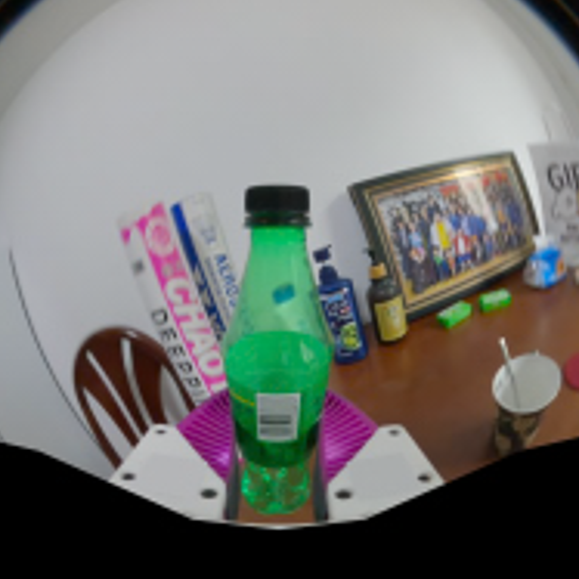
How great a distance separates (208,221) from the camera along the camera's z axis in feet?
1.23

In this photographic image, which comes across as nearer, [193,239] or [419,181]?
[193,239]

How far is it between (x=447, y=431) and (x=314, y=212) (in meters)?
0.55

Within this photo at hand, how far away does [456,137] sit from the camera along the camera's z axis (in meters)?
0.59

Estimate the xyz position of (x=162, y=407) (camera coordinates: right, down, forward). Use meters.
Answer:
(-0.335, 0.316, 0.616)

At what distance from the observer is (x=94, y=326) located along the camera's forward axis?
712 millimetres

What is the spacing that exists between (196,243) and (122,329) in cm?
39.8

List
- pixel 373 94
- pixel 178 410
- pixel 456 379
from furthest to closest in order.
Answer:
pixel 178 410, pixel 373 94, pixel 456 379

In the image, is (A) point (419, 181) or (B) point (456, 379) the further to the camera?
(A) point (419, 181)

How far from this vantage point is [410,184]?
58.7 cm

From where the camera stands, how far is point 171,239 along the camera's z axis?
0.31 meters

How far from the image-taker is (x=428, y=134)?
59.2cm

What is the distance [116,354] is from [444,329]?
0.80 m

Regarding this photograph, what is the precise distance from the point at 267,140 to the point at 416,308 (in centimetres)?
54.9

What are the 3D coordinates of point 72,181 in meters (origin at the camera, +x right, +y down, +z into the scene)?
(-0.696, -0.348, 0.602)

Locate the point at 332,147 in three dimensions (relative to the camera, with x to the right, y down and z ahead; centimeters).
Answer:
(11.2, -35.7, 60.9)

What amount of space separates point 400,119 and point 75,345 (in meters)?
1.28

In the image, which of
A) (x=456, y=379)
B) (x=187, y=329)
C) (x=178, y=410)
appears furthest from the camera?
(x=178, y=410)

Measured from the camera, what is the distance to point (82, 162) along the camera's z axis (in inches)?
23.26

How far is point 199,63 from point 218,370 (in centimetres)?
80.1

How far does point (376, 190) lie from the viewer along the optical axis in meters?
0.59

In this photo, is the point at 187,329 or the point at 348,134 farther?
the point at 348,134

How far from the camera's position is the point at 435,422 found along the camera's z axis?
0.998ft
